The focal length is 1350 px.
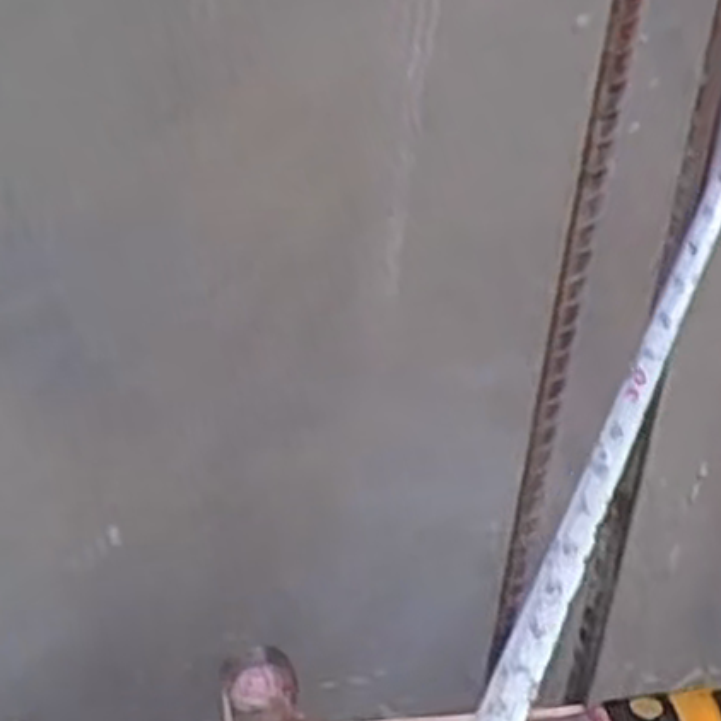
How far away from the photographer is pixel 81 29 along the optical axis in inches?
19.09

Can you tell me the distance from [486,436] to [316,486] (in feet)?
0.253

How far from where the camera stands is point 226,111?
0.506 m

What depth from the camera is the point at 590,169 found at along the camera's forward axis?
482 millimetres

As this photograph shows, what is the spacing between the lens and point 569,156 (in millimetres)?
542

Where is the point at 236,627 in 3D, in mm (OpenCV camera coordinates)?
(-55, 119, 596)

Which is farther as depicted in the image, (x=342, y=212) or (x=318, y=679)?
(x=318, y=679)

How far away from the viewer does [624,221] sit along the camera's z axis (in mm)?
573

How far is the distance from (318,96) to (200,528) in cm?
18.7

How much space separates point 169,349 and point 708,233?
0.868 feet

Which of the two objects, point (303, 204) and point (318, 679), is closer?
point (303, 204)

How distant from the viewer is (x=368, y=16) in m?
0.506

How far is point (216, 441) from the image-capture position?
22.02 inches

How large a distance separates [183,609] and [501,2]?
284 mm

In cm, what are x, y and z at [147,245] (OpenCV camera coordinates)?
(-8.0, -4.3, 51.9)

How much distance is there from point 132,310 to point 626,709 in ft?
0.785

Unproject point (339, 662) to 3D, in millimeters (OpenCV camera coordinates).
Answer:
(-10, 139, 613)

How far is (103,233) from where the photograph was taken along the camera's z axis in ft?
1.681

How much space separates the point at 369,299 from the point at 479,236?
0.051 metres

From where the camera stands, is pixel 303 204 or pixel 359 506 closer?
pixel 303 204

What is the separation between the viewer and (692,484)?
24.38 inches
